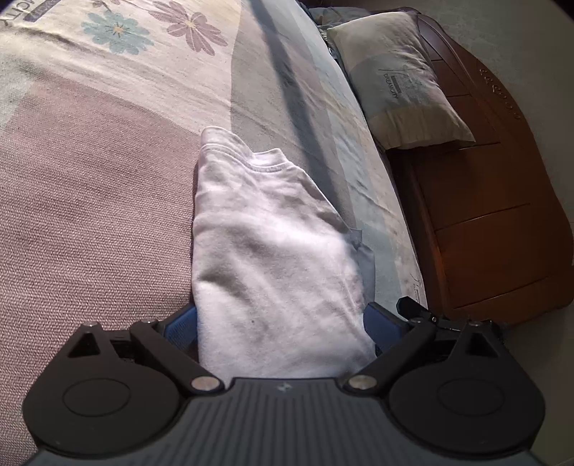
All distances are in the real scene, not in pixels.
From the spot at (369, 93) to the spot at (127, 162) it is 86.2 cm.
The spot at (78, 172) and the spot at (196, 352) are 11.6 cm apart.
Seen from the camera, the spot at (196, 352) lies at a depth of 13.2 cm.
The spot at (115, 300) has a depth from the camera of 10.5 cm.
Checking the spot at (78, 172) against the spot at (369, 93), the one with less depth is the spot at (78, 172).
Relative to the camera, the spot at (169, 363) sits at a depth of 7.0 cm.
When the spot at (127, 162) and the spot at (504, 267) are compared by distance to the camera, the closer is the spot at (127, 162).
